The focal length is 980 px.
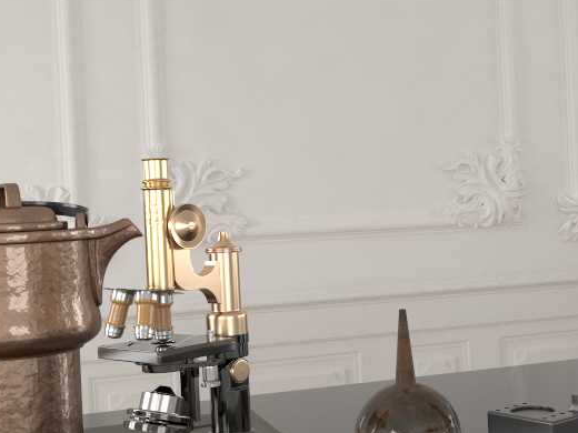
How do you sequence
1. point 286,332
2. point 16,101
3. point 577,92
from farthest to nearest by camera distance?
point 577,92
point 286,332
point 16,101

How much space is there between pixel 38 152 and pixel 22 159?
0.18ft

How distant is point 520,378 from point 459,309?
2.59 metres

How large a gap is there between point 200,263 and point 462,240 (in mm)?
1051

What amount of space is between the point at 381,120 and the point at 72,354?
287cm

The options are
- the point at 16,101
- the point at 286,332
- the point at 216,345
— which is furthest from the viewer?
the point at 286,332

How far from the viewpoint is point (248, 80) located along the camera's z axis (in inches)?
144

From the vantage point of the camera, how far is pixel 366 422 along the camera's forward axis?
990 millimetres

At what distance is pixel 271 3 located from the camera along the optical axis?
3681mm

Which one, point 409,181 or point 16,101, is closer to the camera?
point 16,101

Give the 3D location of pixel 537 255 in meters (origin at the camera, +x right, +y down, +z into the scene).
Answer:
(1.02, 0.16, 3.97)

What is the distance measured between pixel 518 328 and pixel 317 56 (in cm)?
136

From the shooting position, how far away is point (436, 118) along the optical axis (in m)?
3.85

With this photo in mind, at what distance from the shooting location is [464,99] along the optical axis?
153 inches

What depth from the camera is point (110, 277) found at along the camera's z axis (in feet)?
11.6

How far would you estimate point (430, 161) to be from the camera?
3.85m

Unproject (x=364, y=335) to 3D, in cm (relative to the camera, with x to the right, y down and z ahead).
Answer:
(29, 46, 375)

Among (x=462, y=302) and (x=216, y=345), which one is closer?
(x=216, y=345)

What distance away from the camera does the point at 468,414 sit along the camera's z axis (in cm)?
110

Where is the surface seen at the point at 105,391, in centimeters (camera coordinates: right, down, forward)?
(-64, 61, 352)

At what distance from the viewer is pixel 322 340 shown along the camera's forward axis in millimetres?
3711

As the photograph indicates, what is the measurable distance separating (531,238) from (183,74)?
1.54 metres
